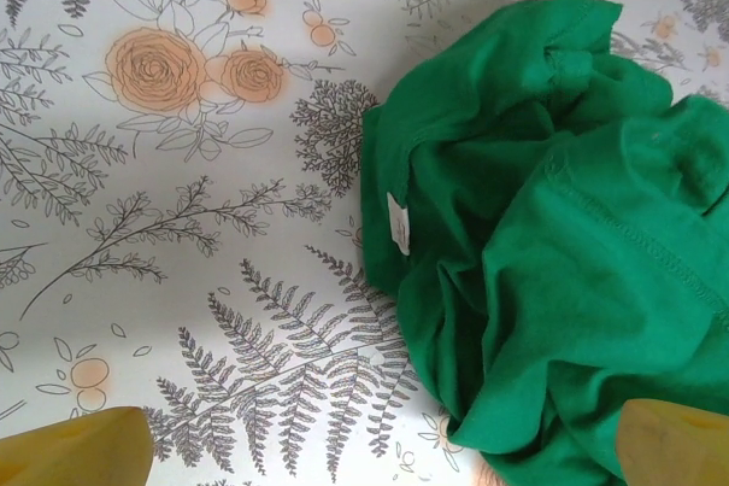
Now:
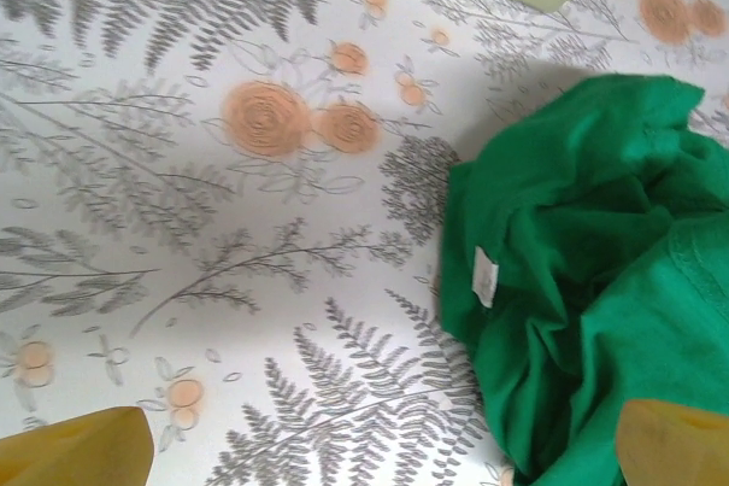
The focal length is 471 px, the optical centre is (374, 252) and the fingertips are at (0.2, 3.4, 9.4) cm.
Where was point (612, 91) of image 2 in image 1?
[516, 12]
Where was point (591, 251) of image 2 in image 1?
[497, 185]
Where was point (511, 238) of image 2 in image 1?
[416, 179]
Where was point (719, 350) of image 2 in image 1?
[617, 274]
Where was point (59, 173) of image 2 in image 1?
out of view
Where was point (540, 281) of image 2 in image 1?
[446, 221]
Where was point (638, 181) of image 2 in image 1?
[541, 106]
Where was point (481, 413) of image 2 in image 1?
[412, 363]
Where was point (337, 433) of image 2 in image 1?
[263, 398]
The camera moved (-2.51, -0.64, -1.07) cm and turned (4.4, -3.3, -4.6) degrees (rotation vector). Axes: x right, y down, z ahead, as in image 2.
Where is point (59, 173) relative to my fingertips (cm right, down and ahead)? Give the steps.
In image 1: out of view, so can't triangulate
Depth ≈ 19.6 cm
Right of the camera ≈ -13.3 cm
Down from the camera ≈ -3.4 cm
From the fingertips = (right, down, depth) - fingertips = (-13.3, -3.4, 19.6) - (0.2, 3.4, 9.4) = (-13.5, -6.8, 10.2) cm
Between the fingers? no
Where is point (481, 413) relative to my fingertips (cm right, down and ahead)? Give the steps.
In image 1: (412, 363)
Lens distortion: small
Without the rotation = (412, 363) rotated by (-4.4, 3.3, 4.6) degrees = (430, 407)
Shift in x = 430 - 481 = -51 px
Pixels from centre = 430 - 374 = 56 px
Depth = (focal length × move right - pixels from centre × move ahead) / shift = (471 × (-2.51) - 56 × (-1.07)) / (-51) = (-1182.21 - (-59.92)) / (-51) = -1122.29 / (-51) = 22.0 cm
Right of the camera = (x - centre x) × depth / focal length = (481 - 374) × 22.0 / 471 = 5.0 cm
Down from the camera = (y - centre y) × depth / focal length = (413 - 252) × 22.0 / 471 = 7.5 cm
From the fingertips = (right, down, depth) - fingertips = (5.0, 7.5, 22.0) - (0.2, 3.4, 9.4) = (4.8, 4.1, 12.6) cm
Between the fingers? no
